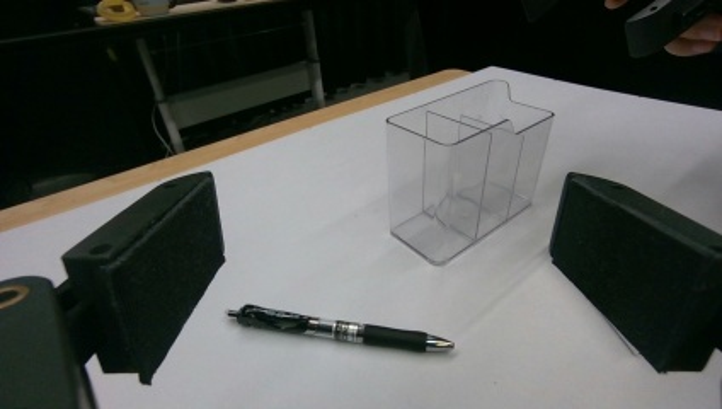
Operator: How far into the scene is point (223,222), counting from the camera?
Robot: 349 millimeters
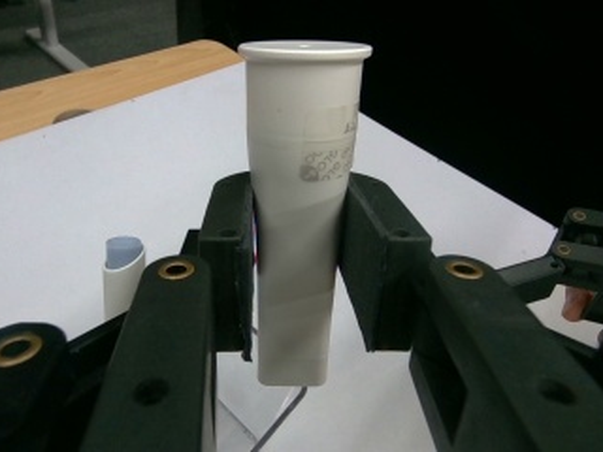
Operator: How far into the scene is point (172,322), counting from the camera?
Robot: 59 millimeters
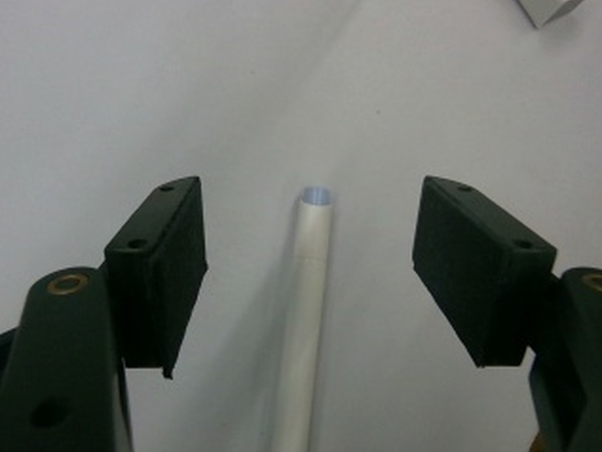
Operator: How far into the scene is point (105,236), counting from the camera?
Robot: 164 millimeters
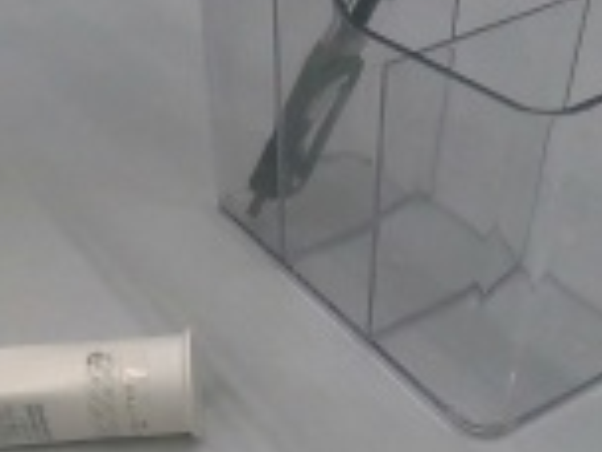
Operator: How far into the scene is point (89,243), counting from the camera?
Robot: 276 millimeters
